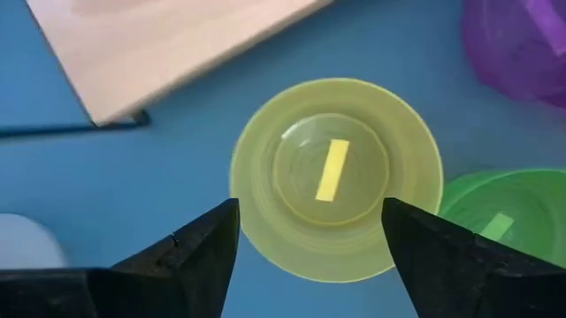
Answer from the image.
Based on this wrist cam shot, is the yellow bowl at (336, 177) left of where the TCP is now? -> No
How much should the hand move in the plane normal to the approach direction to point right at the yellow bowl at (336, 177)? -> Move 2.6 cm right and 2.5 cm down.
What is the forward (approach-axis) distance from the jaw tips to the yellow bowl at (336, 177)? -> 9.4 cm ahead.
